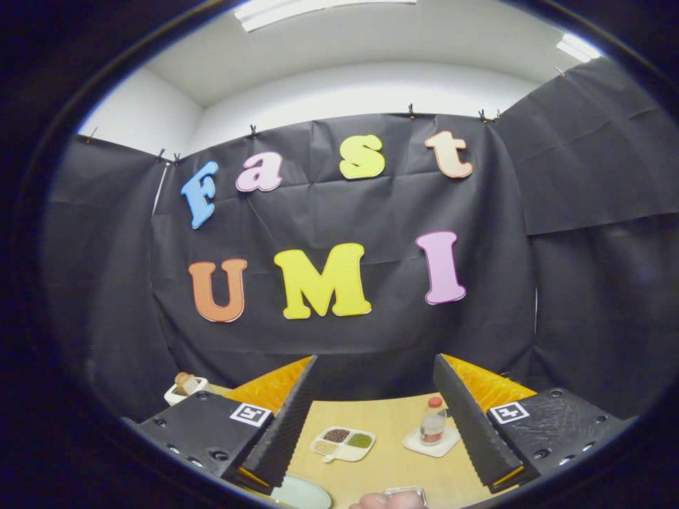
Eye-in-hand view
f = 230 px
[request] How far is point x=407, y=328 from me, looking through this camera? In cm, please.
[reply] Around 76.6 cm.
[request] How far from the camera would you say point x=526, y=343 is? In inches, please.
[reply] Around 25.3 in.
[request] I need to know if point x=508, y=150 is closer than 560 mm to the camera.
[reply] No.
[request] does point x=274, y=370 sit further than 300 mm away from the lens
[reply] Yes.
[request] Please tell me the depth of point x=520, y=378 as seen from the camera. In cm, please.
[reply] Around 62.0 cm.
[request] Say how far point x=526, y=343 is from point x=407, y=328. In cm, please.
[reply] Around 55.6 cm.
